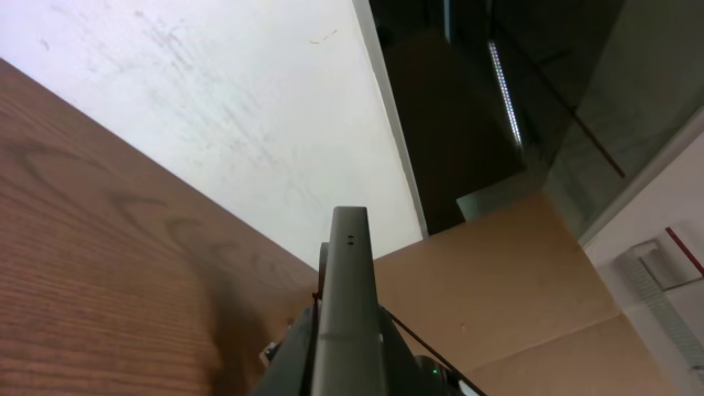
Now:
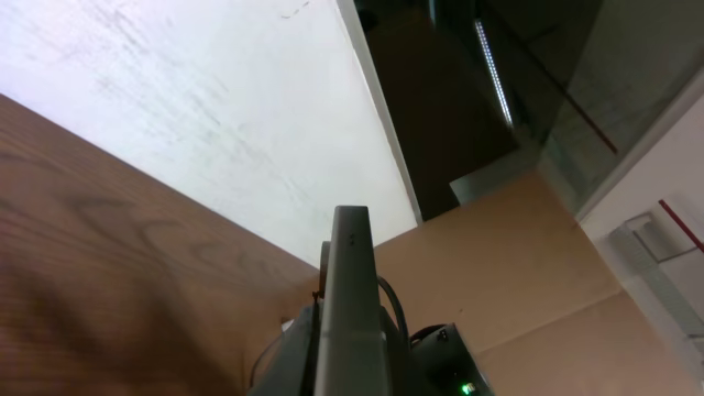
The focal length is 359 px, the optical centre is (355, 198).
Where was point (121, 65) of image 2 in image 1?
[167, 79]
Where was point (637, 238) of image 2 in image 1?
[643, 264]
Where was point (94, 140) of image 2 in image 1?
[134, 143]
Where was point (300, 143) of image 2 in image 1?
[318, 155]
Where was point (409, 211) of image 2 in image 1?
[415, 224]
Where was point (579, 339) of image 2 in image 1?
[576, 358]
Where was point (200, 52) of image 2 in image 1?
[237, 70]
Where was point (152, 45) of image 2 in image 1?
[196, 63]
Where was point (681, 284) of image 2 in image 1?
[686, 313]
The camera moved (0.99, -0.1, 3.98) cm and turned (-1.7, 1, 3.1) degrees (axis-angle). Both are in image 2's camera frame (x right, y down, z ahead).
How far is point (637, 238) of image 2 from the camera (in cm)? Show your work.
Same point in image 1: (643, 264)
Lens distortion: small
Corrected for the turn = (643, 264) rotated by (1.7, -1, -3.1) degrees = (634, 237)
Shift in x = 634 - 637 = -3 px, too small to triangulate
Estimated depth: about 279.5 cm
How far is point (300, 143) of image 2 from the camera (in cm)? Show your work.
Same point in image 1: (318, 155)
Lens distortion: small
Corrected for the turn = (318, 155) rotated by (1.7, -1, -3.1) degrees = (309, 146)
Shift in x = 309 - 300 = 9 px, too small to triangulate
Estimated depth: about 60.6 cm
